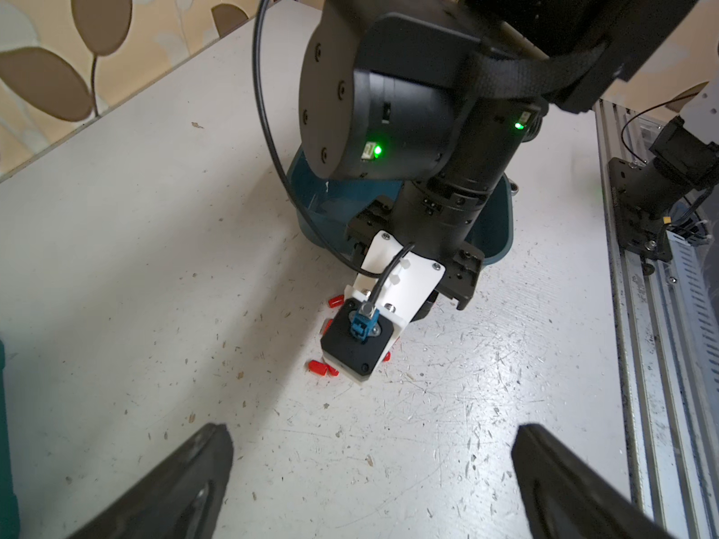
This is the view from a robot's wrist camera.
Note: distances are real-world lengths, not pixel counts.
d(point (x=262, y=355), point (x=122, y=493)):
12 cm
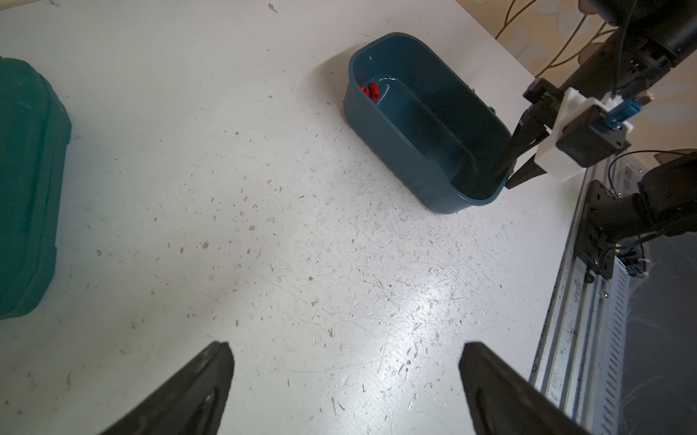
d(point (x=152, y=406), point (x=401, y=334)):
25 cm
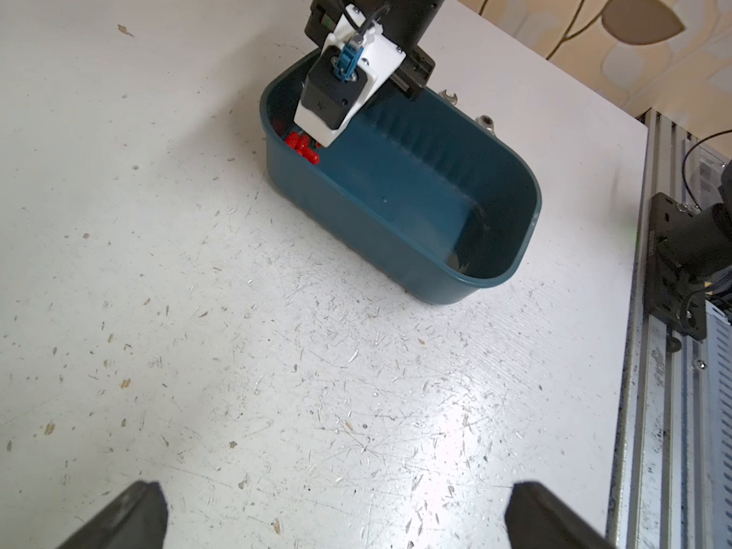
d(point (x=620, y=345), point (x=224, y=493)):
39 cm
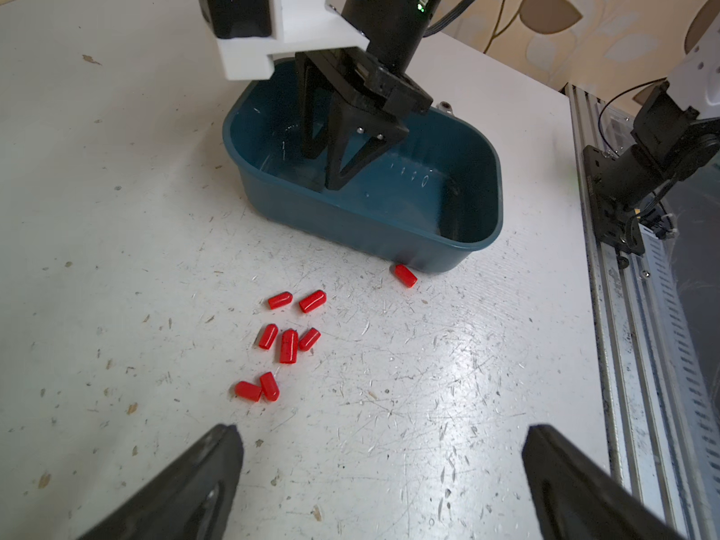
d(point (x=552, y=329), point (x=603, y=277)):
12 cm
